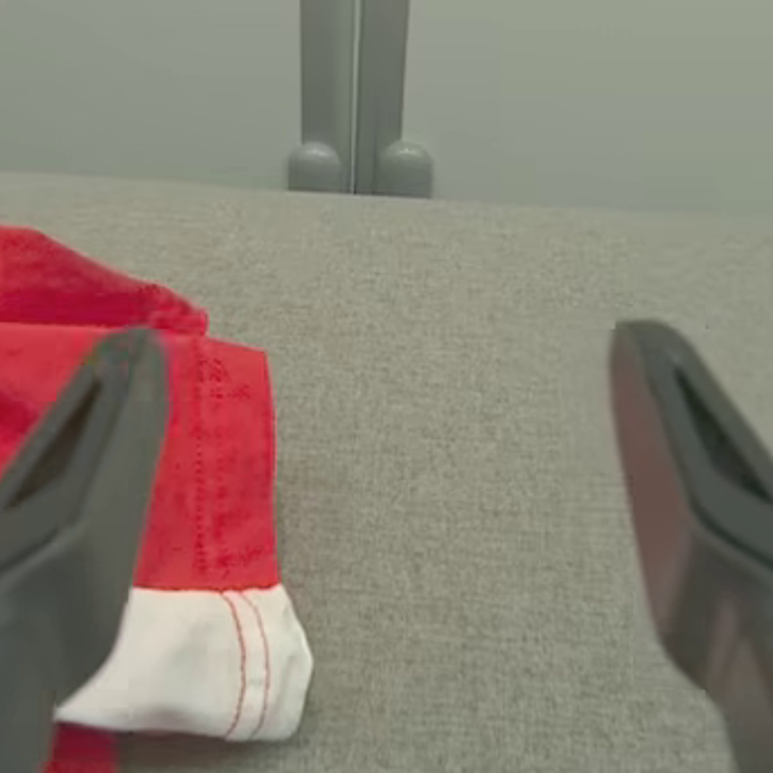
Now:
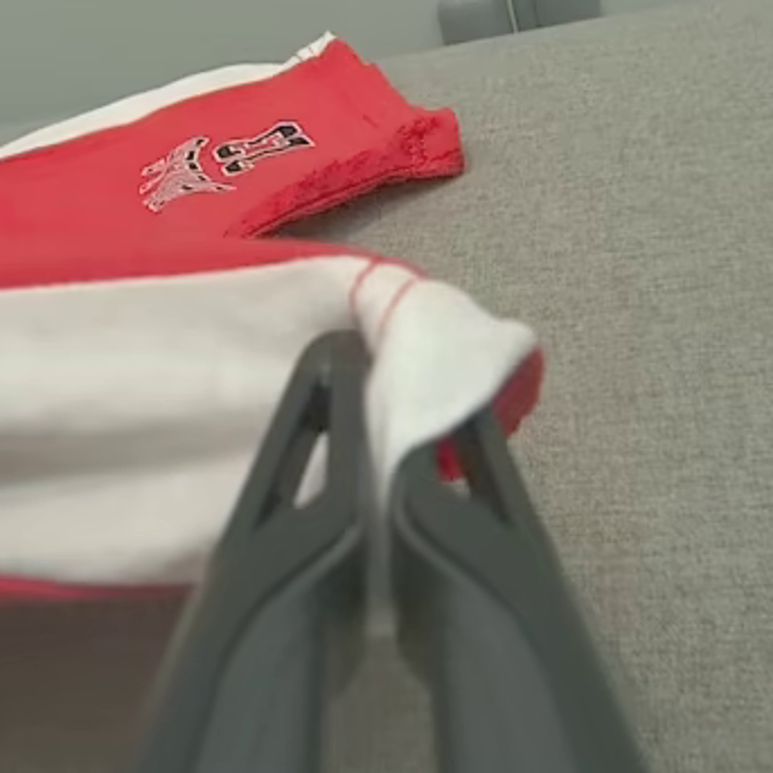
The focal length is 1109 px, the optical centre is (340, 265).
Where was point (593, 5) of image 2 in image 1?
[426, 187]
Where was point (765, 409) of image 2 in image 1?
[602, 539]
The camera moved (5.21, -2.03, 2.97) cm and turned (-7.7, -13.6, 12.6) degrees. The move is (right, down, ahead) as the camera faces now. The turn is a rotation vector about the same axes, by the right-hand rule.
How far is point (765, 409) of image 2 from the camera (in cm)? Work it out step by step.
Match in image 1: (602, 539)
Lens distortion: small
With the camera's turn undone = (602, 539) rotated by (7.7, 13.6, -12.6) degrees = (935, 306)
Parallax in x = 935 - 765 = 170 px
Pixels from centre = 935 - 340 = 595 px
Depth = (focal length × move right - pixels from centre × move ahead) / parallax = (1109 × 5.21 - 595 × 2.97) / 170 = (5777.89 - 1767.15) / 170 = 4010.74 / 170 = 23.6 cm
